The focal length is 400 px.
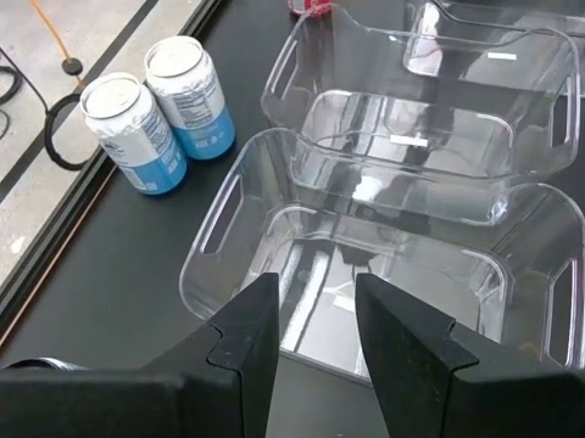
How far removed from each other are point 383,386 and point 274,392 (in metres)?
0.275

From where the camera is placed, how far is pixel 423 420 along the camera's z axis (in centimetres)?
6.6

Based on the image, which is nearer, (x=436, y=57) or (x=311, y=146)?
(x=311, y=146)

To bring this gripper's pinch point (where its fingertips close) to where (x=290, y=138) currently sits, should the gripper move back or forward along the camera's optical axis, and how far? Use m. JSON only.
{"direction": "forward", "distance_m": 0.230}

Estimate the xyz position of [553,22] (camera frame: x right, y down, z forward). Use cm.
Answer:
(33.3, -25.1, 50.5)

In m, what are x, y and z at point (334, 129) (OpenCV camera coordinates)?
(0.049, -0.105, 0.463)

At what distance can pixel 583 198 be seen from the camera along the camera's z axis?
393 mm

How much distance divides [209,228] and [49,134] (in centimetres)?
145.9

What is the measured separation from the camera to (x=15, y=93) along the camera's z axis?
1.812 m

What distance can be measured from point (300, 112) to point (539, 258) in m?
0.270

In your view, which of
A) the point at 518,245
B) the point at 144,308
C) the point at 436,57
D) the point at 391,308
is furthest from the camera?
the point at 436,57

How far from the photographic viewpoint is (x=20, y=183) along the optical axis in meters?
1.547

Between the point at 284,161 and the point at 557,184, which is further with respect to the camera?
the point at 557,184

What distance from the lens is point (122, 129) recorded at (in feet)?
1.123

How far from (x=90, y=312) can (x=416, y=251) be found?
1.062 ft

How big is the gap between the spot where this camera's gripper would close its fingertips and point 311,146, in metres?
0.250

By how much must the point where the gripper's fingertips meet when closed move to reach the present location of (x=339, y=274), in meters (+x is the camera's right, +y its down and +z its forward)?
(0.036, 0.033, 0.268)

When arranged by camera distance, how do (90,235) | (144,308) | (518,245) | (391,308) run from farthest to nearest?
(90,235), (144,308), (518,245), (391,308)

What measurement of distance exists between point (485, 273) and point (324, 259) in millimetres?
149

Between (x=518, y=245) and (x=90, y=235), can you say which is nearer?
(x=518, y=245)

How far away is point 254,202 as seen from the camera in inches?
14.21

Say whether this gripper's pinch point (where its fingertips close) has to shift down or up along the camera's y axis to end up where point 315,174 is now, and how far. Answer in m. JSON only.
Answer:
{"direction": "up", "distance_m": 0.062}

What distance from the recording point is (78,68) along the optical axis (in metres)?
1.821

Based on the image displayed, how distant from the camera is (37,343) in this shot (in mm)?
374

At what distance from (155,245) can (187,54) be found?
0.192 metres

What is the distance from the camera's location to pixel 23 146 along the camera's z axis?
64.55 inches

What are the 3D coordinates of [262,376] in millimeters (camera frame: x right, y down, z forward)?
(-6, 32, 78)
